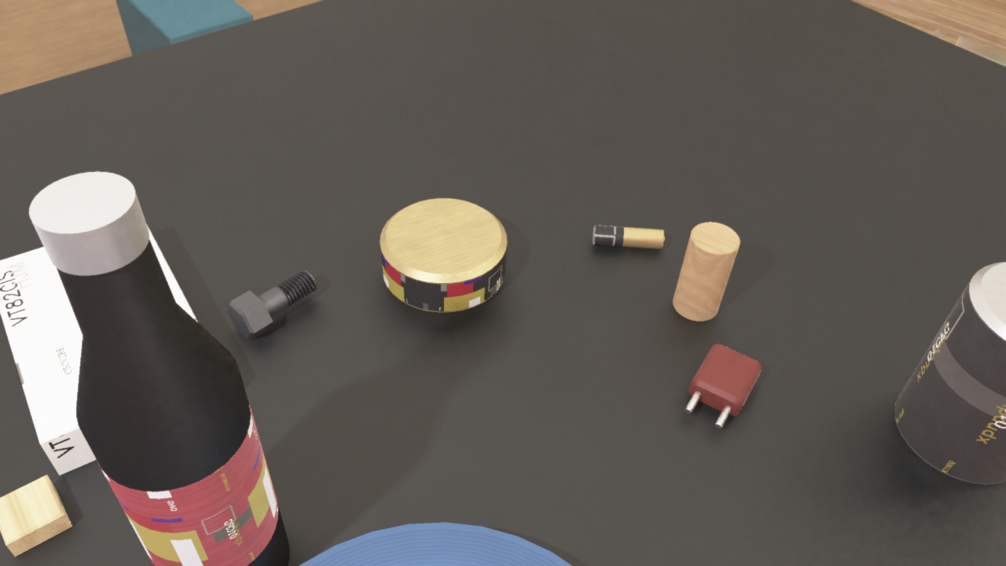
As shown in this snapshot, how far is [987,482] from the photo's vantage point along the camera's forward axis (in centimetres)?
45.4

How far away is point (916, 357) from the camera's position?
1.733ft

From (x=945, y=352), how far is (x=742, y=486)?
130 millimetres

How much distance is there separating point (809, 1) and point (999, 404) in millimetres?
620

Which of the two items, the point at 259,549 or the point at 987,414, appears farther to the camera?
the point at 987,414

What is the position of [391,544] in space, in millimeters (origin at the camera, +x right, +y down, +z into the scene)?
(-55, 129, 401)

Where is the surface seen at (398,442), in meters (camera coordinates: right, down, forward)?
(-0.059, 0.091, 0.464)

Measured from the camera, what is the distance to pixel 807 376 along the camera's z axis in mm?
512

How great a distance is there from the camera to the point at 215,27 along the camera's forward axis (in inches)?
72.10

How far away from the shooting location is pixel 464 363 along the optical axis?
0.508m

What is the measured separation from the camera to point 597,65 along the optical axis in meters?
0.781

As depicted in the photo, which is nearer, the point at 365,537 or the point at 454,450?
the point at 365,537

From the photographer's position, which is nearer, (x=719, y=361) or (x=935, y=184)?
(x=719, y=361)

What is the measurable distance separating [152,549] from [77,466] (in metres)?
0.127

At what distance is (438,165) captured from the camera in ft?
2.150

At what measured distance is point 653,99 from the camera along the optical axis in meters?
0.741

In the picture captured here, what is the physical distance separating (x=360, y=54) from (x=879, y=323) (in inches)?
20.28
